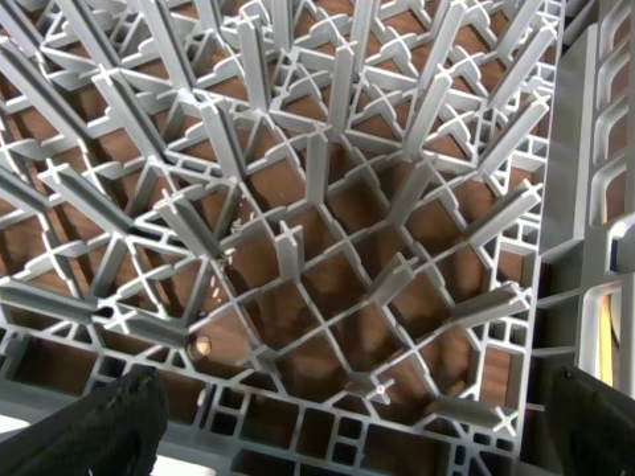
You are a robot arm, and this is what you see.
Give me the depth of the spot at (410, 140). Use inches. Depth: 10.9 inches.
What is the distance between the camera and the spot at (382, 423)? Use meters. 0.237 meters.
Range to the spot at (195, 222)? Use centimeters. Depth: 21.6 centimeters.
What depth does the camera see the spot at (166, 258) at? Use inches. About 10.7 inches from the camera.
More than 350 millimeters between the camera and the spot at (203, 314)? No
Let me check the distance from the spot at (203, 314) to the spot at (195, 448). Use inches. Estimated: 3.3 inches.
